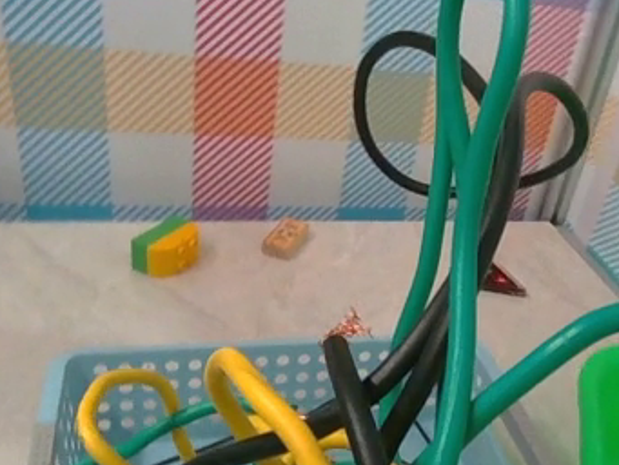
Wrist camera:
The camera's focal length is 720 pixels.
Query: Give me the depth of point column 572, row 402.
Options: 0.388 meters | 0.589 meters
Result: 0.589 meters
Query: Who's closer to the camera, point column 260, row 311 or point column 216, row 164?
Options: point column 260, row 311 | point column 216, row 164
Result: point column 260, row 311
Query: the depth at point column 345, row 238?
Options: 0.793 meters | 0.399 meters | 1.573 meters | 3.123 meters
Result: 0.793 meters
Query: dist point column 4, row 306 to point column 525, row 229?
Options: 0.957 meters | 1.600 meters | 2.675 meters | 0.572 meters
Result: 0.572 meters
